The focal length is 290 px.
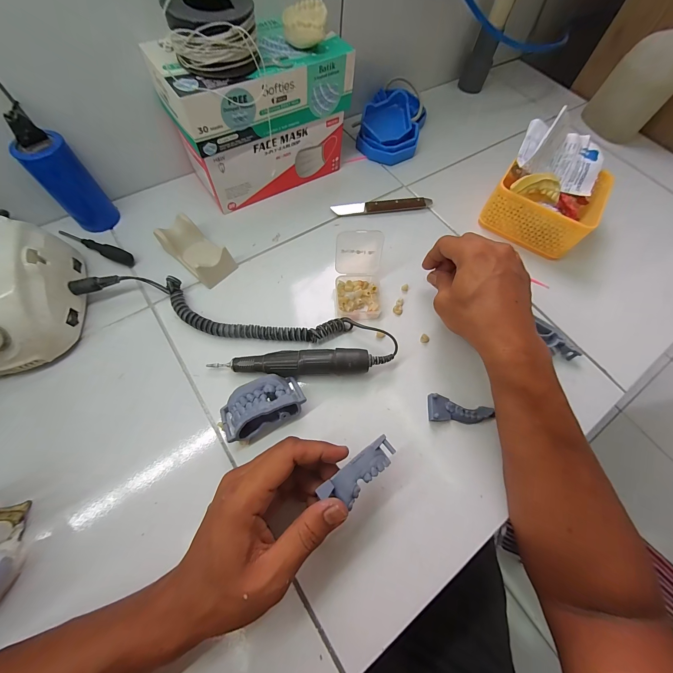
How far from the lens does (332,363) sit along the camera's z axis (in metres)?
0.300

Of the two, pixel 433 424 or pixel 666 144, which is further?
pixel 666 144

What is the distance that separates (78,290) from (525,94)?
821 millimetres

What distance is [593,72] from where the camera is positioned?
56.2 centimetres

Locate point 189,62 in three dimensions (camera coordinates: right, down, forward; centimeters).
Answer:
(-14.4, -26.9, 28.2)

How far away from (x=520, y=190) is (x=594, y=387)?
0.255 metres

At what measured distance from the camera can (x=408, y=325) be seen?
355 millimetres

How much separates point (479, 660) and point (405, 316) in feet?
1.562

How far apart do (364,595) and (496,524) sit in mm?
136

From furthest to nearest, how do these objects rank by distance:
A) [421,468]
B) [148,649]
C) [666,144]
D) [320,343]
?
1. [666,144]
2. [320,343]
3. [421,468]
4. [148,649]

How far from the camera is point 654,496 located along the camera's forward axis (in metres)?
1.100

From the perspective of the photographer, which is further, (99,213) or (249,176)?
(249,176)

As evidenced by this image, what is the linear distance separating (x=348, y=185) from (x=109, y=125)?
32.1 centimetres

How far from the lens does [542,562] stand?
0.812 feet

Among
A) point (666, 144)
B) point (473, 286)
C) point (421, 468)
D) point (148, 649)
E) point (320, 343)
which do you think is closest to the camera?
point (148, 649)

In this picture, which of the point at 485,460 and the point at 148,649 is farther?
the point at 485,460

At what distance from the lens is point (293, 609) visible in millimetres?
238

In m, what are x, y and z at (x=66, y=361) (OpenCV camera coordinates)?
(-0.292, 0.027, 0.311)

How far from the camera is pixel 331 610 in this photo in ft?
0.789

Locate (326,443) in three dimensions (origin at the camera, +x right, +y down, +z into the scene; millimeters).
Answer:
(-8, 87, 234)

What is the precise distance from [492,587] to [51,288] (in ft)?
2.316

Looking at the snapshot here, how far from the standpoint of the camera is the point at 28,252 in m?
0.278

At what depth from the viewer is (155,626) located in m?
0.186
